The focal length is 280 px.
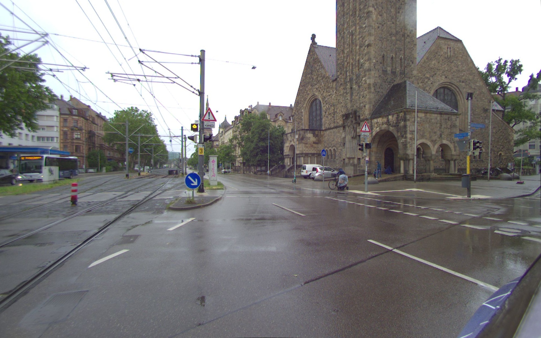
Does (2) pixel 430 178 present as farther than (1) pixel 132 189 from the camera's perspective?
Yes

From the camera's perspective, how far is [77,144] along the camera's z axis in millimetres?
78417

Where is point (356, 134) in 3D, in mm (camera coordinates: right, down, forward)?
(10875, -3684, 34033)

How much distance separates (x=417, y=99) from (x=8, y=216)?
3150cm

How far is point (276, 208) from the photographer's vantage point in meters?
9.92

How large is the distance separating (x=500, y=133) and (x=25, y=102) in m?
64.7

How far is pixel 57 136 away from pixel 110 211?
8534 cm

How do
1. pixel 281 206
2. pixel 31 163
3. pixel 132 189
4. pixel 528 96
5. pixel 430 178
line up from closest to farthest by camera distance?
1. pixel 281 206
2. pixel 132 189
3. pixel 430 178
4. pixel 31 163
5. pixel 528 96

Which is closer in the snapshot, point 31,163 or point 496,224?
point 496,224

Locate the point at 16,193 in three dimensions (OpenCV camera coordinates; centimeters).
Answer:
(-1294, 141, 1446)

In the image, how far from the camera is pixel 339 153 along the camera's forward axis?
124 ft

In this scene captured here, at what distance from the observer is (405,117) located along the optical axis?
2710 centimetres

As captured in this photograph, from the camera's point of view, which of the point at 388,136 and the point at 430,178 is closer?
the point at 430,178

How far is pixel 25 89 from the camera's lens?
3384 centimetres

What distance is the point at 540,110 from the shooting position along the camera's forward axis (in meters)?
66.2

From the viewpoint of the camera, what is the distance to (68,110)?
258ft

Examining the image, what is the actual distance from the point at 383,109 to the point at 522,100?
47.3m

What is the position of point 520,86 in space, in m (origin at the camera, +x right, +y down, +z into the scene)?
(66.30, -19.87, 73.10)

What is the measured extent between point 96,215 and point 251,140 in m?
49.5

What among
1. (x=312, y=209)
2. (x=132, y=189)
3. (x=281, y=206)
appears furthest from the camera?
(x=132, y=189)

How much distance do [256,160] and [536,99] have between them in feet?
227

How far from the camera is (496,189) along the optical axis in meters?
18.4

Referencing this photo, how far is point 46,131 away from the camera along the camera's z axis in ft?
245
